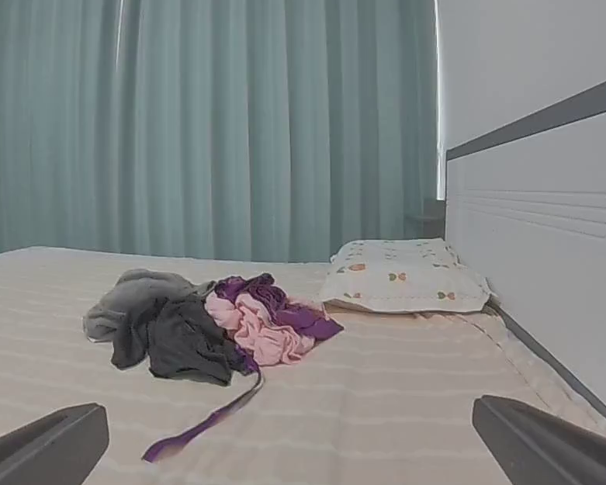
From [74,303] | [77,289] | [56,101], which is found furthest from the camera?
[56,101]

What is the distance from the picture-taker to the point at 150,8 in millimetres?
1914

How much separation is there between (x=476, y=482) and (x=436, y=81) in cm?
179.0

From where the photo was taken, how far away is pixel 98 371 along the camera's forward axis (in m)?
0.62

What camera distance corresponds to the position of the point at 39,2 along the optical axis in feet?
6.57

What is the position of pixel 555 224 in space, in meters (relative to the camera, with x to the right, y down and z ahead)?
(0.433, -0.024, 0.628)

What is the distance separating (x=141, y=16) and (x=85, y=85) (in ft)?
1.70

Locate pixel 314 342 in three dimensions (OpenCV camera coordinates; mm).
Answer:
(24, 197, 785)

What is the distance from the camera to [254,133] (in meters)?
1.94

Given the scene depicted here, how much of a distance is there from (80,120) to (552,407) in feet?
8.07

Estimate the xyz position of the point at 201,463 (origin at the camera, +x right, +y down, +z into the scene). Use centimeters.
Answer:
(-11.2, 25.3, 42.1)

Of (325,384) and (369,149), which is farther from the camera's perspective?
(369,149)

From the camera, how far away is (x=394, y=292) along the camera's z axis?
3.192 ft

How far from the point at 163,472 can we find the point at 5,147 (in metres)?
2.66

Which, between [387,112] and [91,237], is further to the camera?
[91,237]

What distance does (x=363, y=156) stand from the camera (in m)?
1.90

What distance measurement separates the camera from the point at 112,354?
0.69 meters

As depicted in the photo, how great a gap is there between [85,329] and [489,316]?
877 millimetres

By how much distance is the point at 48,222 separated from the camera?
7.198 feet

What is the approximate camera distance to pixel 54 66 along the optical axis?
2045 mm

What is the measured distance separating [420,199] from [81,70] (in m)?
2.03

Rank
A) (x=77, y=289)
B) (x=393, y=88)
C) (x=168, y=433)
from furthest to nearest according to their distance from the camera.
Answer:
(x=393, y=88) → (x=77, y=289) → (x=168, y=433)

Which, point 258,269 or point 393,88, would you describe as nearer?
point 258,269
